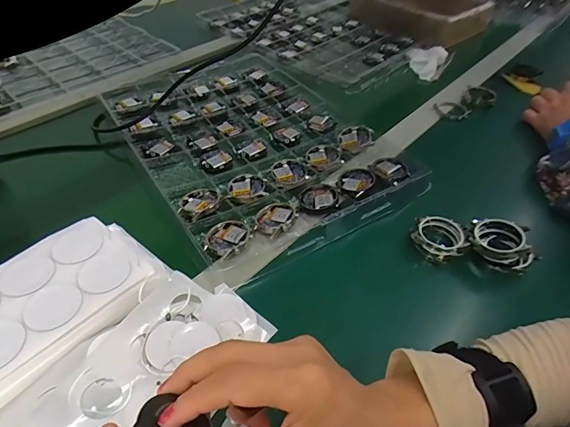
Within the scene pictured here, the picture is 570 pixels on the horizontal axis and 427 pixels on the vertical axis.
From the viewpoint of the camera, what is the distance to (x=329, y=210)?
447mm

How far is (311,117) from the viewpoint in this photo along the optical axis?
23.51 inches

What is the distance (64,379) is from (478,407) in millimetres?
295

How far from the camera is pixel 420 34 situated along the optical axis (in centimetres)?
83.2

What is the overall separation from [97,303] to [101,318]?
13mm

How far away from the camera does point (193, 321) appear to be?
1.110ft

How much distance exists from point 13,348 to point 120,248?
0.362 ft

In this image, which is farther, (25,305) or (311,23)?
(311,23)

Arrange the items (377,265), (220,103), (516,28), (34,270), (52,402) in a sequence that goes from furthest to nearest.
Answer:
(516,28) → (220,103) → (377,265) → (34,270) → (52,402)

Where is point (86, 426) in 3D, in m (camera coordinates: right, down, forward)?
(-0.142, 0.153, 0.283)

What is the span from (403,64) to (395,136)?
139 mm

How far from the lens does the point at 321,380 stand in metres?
0.197

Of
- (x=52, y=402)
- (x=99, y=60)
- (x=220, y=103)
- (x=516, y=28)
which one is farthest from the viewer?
(x=516, y=28)

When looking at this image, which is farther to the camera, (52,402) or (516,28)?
(516,28)

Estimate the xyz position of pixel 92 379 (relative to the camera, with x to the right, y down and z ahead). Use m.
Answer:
(-0.149, 0.128, 0.305)

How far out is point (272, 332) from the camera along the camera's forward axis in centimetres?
35.0

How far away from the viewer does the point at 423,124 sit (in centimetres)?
67.3

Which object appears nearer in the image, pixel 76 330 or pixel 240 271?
pixel 76 330

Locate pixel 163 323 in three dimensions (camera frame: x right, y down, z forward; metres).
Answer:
(-0.104, 0.094, 0.338)

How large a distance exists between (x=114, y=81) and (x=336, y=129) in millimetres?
388

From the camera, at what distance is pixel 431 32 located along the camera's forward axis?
0.829m

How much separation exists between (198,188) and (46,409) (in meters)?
0.265

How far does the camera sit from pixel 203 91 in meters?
0.656
